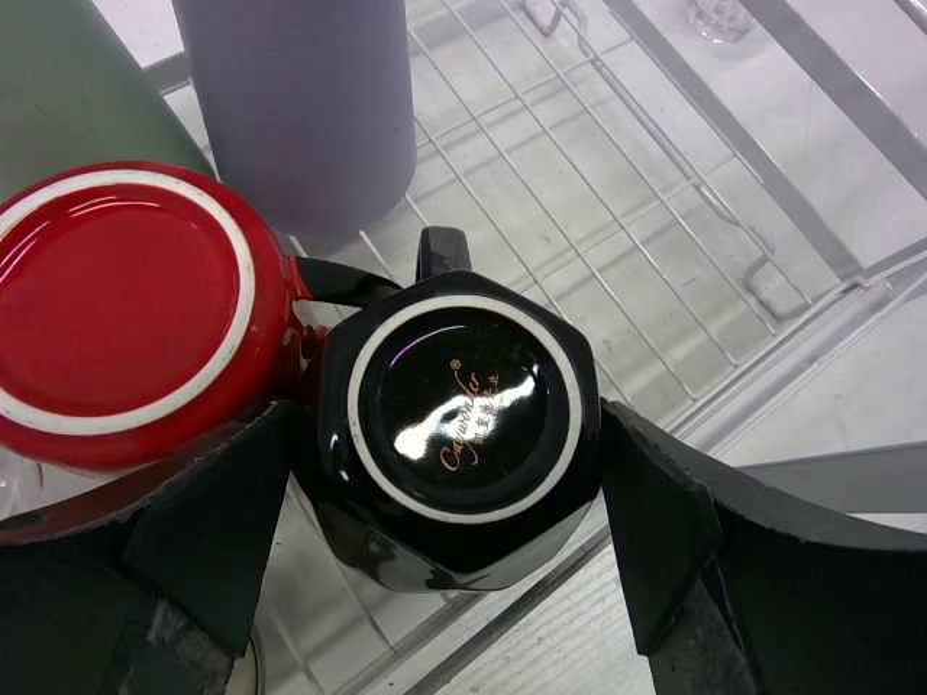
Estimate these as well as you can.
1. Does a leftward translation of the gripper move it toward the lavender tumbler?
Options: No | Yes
Yes
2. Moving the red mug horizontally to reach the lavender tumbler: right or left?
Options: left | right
right
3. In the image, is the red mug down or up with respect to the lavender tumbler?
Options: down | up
down
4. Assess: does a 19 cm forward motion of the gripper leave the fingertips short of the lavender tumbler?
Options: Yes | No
No
